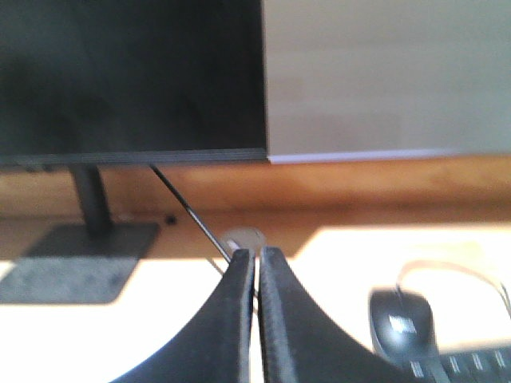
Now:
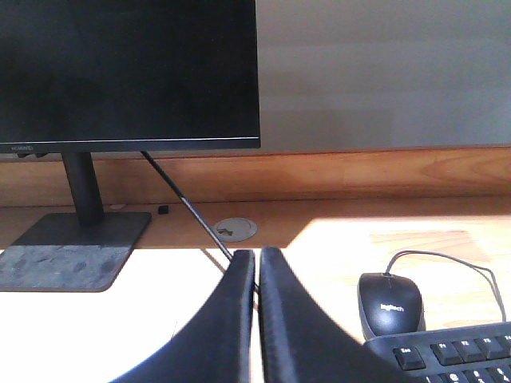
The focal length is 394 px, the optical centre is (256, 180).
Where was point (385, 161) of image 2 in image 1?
[394, 169]
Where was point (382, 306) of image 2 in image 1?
[393, 323]
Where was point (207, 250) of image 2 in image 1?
[213, 260]
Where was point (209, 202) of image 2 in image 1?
[217, 211]
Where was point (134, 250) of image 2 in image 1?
[141, 262]
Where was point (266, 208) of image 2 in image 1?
[273, 217]
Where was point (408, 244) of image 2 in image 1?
[418, 254]
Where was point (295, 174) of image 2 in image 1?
[303, 182]
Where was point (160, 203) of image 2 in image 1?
[167, 213]
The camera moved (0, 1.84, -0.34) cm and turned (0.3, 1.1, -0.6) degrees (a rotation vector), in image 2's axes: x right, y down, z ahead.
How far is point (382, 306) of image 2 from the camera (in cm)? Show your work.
Same point in image 1: (393, 323)
Lens distortion: small
Without the rotation = (393, 323) rotated by (-0.3, -1.1, 0.6) degrees = (383, 326)
Disparity in y = 326 − 306 = 20 px
Pixels from centre = 326 − 180 = 146 px
Depth = (focal length × move down − pixels from centre × move ahead) / disparity = (394 × 1.84 − 146 × (-0.34)) / 20 = (724.96 − (-49.64)) / 20 = 774.6 / 20 = 38.7 cm
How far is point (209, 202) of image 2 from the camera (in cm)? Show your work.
Same point in image 1: (217, 211)
Lens distortion: small
Without the rotation = (217, 211) rotated by (-0.3, -1.1, 0.6) degrees = (209, 213)
Disparity in y = 213 − 202 = 11 px
Pixels from centre = 213 − 180 = 33 px
Depth = (focal length × move down − pixels from centre × move ahead) / disparity = (394 × 1.84 − 33 × (-0.34)) / 11 = (724.96 − (-11.22)) / 11 = 736.18 / 11 = 66.9 cm
